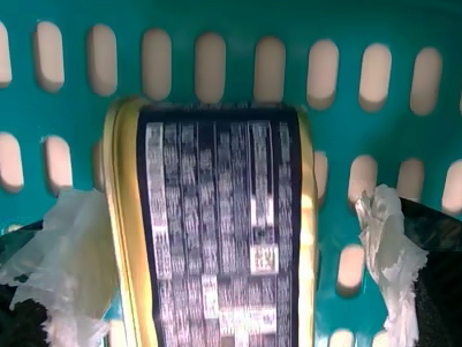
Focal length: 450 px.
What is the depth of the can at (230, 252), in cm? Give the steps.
Actual size ≈ 4.8 cm
Endpoints: (118, 268), (316, 240)
Size in the image = √((316 − 118)² + (268 − 240)²) = 200 px
Depth = focal length × actual size / size in the image = 450 × 4.8 / 200 = 10.8 cm
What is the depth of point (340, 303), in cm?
17.7
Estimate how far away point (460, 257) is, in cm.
9.7
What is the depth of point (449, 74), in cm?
15.3
